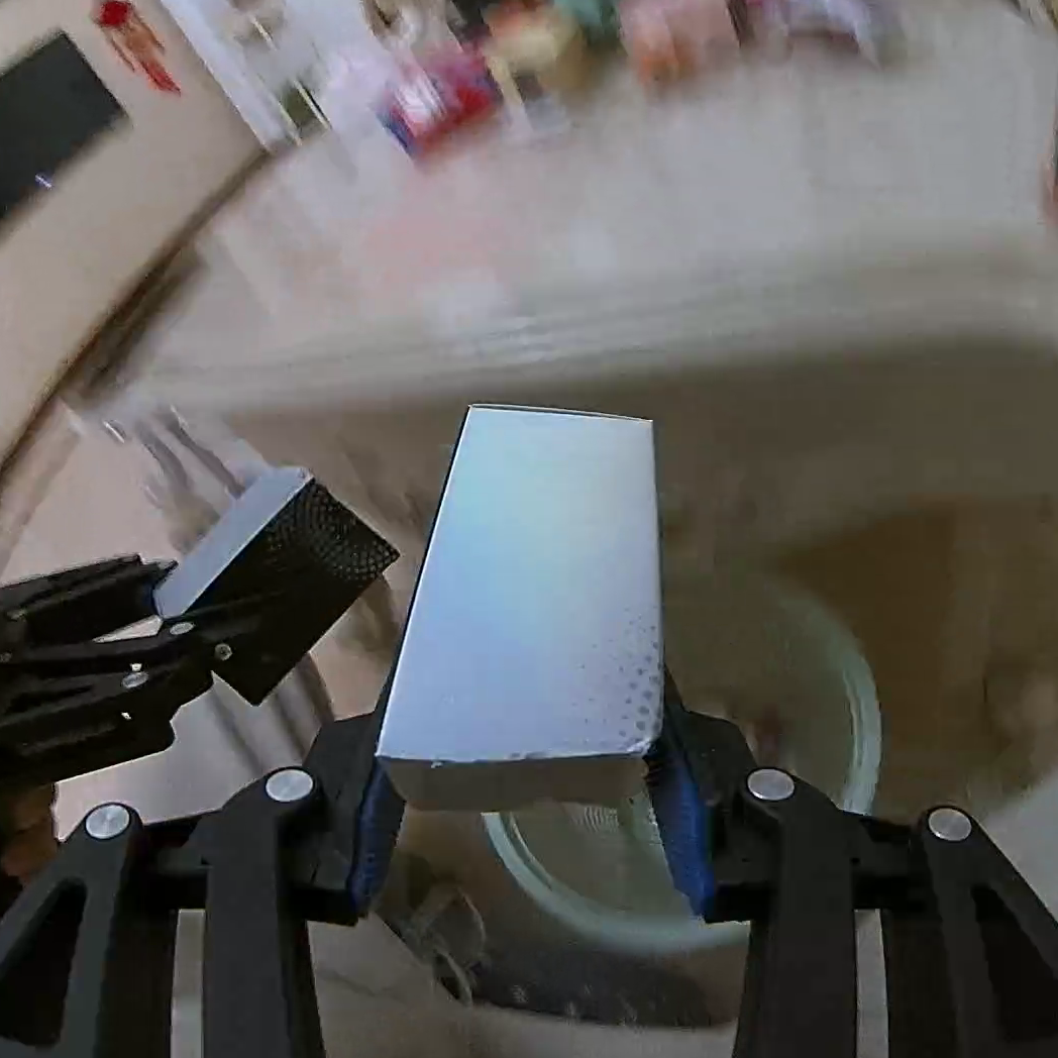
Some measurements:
Query: How wide is the white box at (528, 677) where the fingers would close on it?
a) 0.041 m
b) 0.085 m
Result: a)
Query: what is distance of the white box at (528, 677) to the camera
a) 0.137 m
b) 0.091 m
Result: b)
